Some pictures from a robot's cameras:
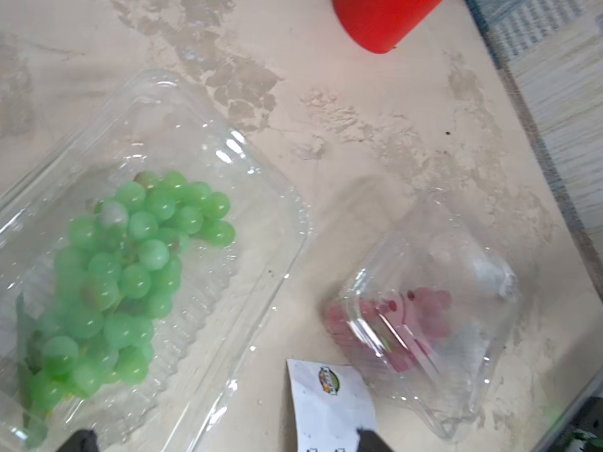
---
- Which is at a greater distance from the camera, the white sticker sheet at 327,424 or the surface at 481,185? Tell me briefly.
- The surface at 481,185, I'd say.
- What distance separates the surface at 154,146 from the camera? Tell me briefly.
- Depth: 26.7 cm.
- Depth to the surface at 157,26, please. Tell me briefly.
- It's 30.6 cm away.
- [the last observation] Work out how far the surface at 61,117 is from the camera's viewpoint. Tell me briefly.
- It's 23.2 cm away.
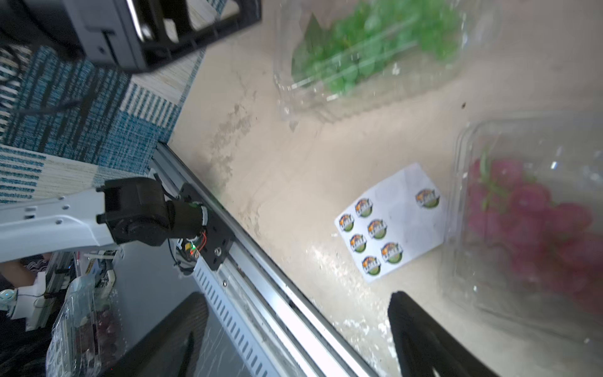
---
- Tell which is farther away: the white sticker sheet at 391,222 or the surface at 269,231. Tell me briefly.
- It's the surface at 269,231.
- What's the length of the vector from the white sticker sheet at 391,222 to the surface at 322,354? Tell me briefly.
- About 16.8 cm apart.
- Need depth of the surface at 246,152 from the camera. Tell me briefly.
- Depth: 38.5 cm.
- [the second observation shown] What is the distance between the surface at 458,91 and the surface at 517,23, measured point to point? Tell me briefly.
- They're about 7.1 cm apart.
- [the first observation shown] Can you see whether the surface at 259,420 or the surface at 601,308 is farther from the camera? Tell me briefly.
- The surface at 601,308.
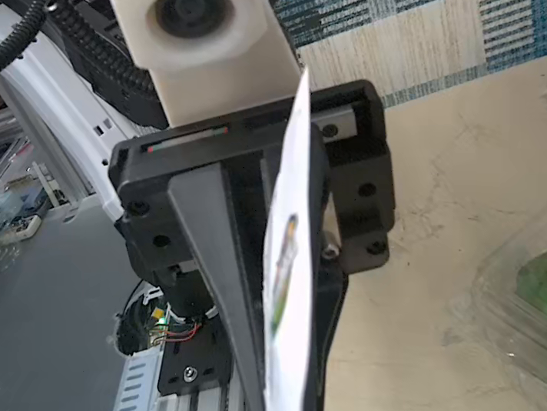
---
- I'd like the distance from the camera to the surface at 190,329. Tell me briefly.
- It's 53.6 cm away.
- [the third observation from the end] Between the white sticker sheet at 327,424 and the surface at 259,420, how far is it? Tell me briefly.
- Somewhere around 5.9 cm.
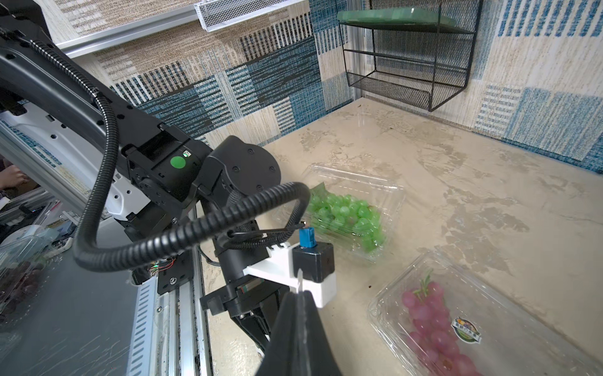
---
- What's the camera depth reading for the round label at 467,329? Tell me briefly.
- 27.0 cm or so.
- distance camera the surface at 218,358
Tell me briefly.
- I'd say 32.3 cm.
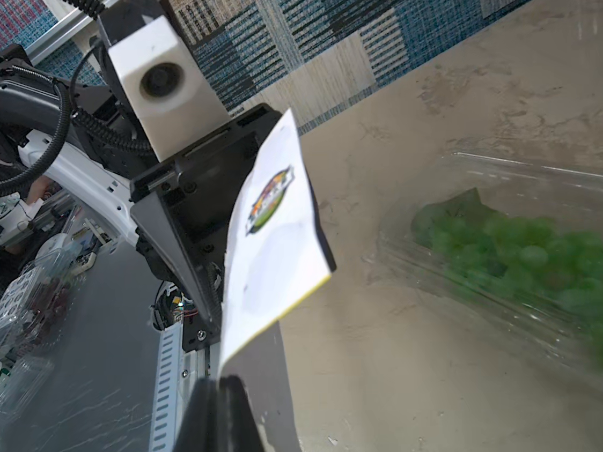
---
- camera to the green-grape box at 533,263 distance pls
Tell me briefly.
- That's 34.9 cm.
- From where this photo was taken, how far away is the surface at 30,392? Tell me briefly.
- I'd estimate 56.2 cm.
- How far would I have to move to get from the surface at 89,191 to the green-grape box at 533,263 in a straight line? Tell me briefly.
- Close to 46.7 cm.
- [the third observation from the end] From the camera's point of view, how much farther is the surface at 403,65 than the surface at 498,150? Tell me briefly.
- By about 16.9 cm.
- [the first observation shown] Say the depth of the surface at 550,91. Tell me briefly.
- It's 69.1 cm away.
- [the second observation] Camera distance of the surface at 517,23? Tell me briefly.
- That's 20.2 cm.
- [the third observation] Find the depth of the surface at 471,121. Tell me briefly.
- Estimated at 64.3 cm.
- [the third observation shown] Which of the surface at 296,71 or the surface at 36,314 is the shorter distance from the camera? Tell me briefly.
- I'd say the surface at 296,71.
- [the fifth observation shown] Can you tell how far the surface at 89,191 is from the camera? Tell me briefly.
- Around 42.3 cm.
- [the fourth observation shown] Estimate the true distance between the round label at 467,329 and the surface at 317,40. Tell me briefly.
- About 80.4 cm apart.
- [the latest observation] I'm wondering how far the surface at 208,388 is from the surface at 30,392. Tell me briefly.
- Looks like 69.5 cm.
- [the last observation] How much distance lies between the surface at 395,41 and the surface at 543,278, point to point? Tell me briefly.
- Roughly 54.2 cm.
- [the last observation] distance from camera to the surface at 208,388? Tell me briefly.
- Its depth is about 8.8 cm.
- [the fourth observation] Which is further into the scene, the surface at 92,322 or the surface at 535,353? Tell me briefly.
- the surface at 92,322
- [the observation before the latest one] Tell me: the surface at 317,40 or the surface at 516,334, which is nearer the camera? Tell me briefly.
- The surface at 516,334 is nearer the lens.
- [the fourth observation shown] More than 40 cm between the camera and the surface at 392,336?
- No.
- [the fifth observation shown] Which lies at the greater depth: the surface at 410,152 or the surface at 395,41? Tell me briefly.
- My answer is the surface at 395,41.
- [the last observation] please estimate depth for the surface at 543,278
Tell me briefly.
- 34.7 cm.
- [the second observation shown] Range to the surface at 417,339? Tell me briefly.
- It's about 7.6 cm away.
